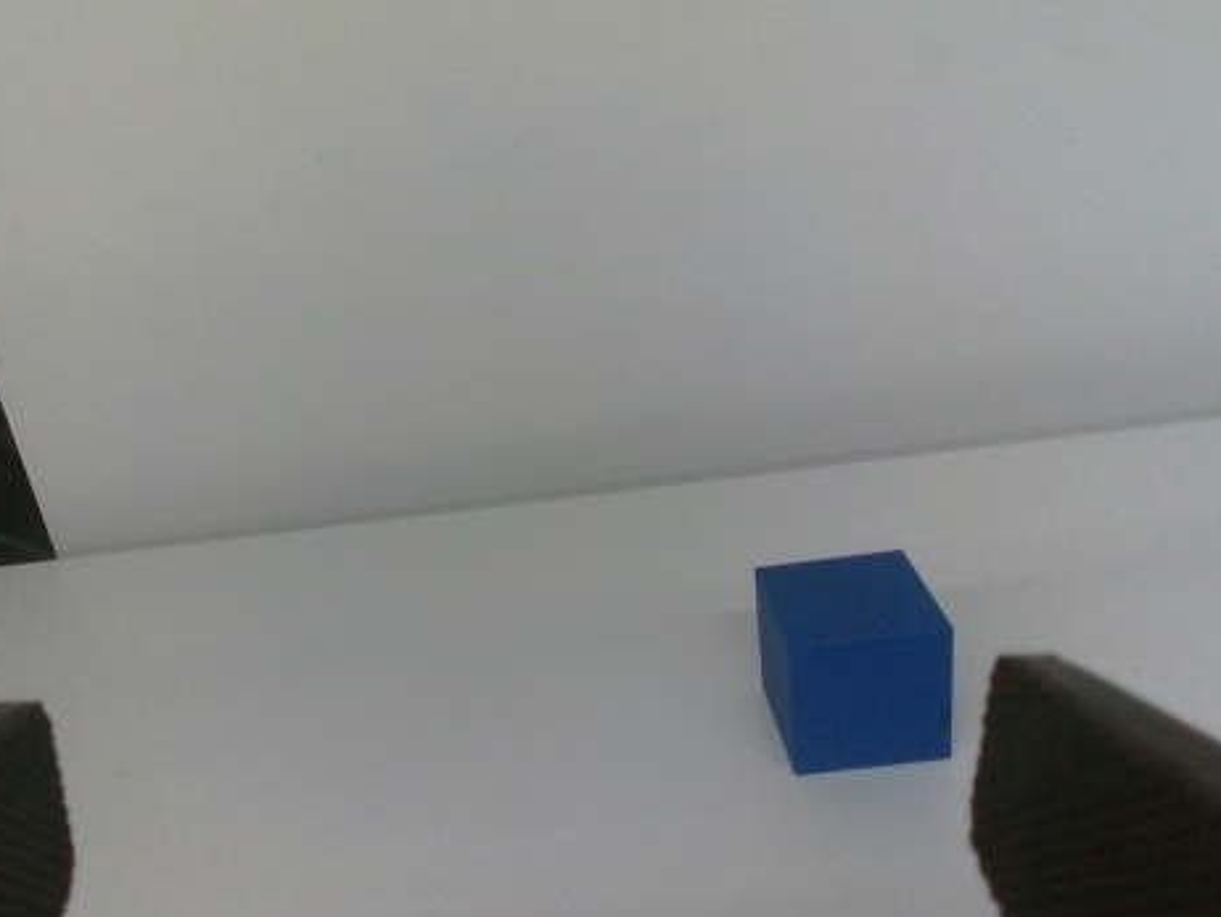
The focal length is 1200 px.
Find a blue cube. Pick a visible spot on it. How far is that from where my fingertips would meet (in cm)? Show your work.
Where the fingertips would meet: at (509, 788), depth: about 11.9 cm
Blue cube: at (854, 630), depth: about 37.1 cm
Forward = object depth - fingertip depth = 37.1 - 11.9 = 25.2 cm
Right of the fingertips: about 11.5 cm
Down from the fingertips: about 1.6 cm
Straight-line distance = sqrt(forward^2 + right^2 + down^2) = sqrt(25.2^2 + 11.5^2 + 1.6^2) = 27.7 cm
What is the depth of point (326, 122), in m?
0.564
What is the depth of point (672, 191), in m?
0.576
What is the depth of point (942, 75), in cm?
55.2
